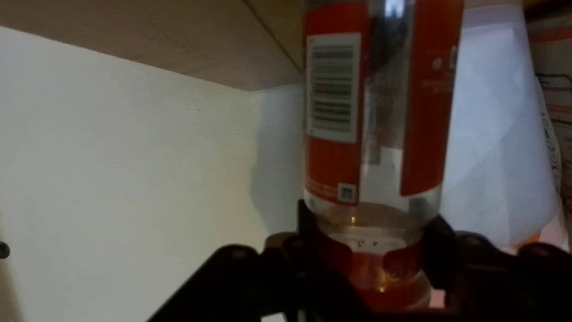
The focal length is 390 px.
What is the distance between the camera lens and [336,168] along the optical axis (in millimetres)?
135

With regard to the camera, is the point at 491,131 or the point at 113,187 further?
the point at 113,187

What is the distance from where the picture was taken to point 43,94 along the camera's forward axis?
510 millimetres

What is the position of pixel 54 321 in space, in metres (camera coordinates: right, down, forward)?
(-0.344, 0.239, 0.579)

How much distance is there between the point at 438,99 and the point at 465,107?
148 mm

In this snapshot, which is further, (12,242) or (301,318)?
(12,242)

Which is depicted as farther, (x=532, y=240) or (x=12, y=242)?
(x=12, y=242)

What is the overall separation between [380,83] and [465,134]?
0.531ft

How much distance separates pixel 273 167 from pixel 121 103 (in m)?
0.21

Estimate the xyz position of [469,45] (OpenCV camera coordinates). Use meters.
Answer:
(0.120, -0.075, 0.252)

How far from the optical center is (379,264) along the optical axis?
0.456ft

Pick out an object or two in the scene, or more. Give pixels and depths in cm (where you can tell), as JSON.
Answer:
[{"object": "barcode", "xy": [333, 86], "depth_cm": 12.8}, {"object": "desk", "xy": [165, 25]}, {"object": "bottle", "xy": [384, 136], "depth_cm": 12.7}, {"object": "pale wall", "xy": [138, 136], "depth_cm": 50.9}, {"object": "white bag", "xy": [497, 136], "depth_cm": 25.7}]

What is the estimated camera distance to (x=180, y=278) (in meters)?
0.54

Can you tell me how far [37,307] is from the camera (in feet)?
1.90

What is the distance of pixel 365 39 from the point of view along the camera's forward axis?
0.12 meters

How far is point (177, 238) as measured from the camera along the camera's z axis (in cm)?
53.0

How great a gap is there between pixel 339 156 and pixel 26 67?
0.52 m

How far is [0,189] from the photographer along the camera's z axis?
0.55m
